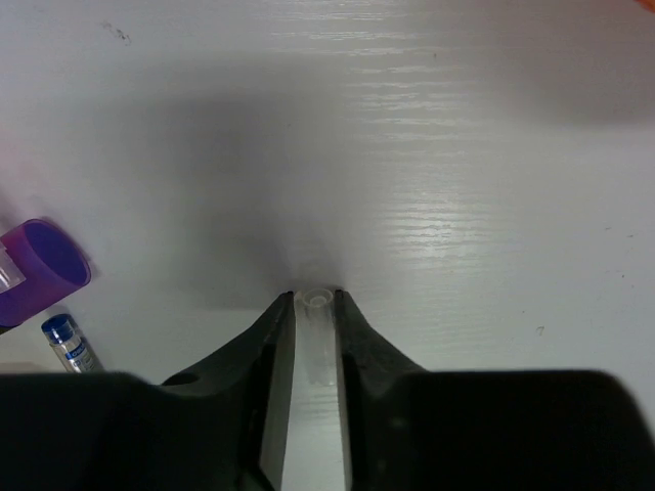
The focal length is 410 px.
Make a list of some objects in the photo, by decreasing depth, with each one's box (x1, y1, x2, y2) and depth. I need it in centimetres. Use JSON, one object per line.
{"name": "small vial with blue cap", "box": [42, 314, 99, 373], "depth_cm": 15.2}
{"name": "purple plastic cup", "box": [0, 219, 91, 327], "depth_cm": 12.7}

